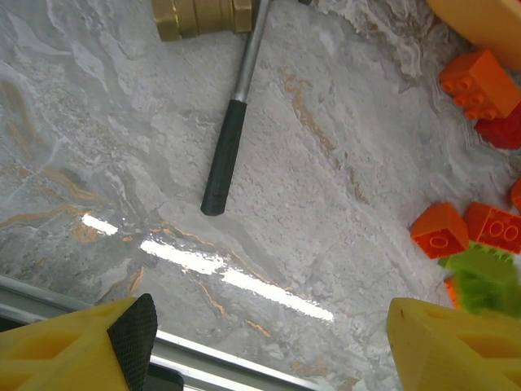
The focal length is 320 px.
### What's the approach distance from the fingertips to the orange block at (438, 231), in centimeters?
Estimated 14.9 centimeters.

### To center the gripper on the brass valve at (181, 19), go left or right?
Confirmed: left.

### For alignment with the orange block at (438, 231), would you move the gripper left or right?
Right.

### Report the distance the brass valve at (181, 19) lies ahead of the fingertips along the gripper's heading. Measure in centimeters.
That'd be 13.4 centimeters.

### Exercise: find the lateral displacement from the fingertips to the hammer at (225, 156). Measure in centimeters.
Something like 3.0 centimeters left.

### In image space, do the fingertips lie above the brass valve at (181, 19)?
No.

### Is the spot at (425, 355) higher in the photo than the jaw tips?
No.

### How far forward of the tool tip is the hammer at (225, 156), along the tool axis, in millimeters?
The hammer at (225, 156): 138 millimeters.

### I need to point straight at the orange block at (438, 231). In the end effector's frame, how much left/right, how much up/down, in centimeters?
Shift 13.6 centimeters right and 6.3 centimeters down.

